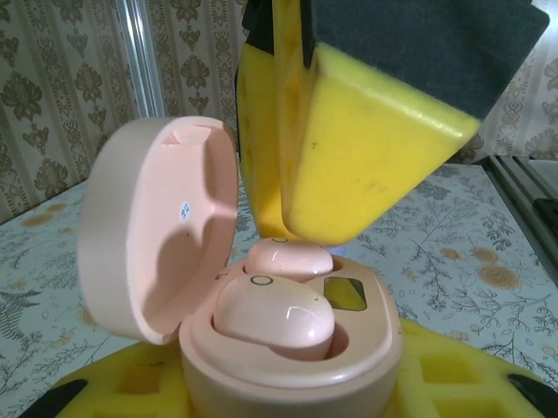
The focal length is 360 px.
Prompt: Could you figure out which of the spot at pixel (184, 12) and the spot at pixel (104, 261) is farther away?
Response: the spot at pixel (184, 12)

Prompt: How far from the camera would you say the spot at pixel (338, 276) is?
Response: ~81mm

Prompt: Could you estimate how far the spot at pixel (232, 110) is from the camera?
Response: ~802mm

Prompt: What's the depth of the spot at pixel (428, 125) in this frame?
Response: ~63mm

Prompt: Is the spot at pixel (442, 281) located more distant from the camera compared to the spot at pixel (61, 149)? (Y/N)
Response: N

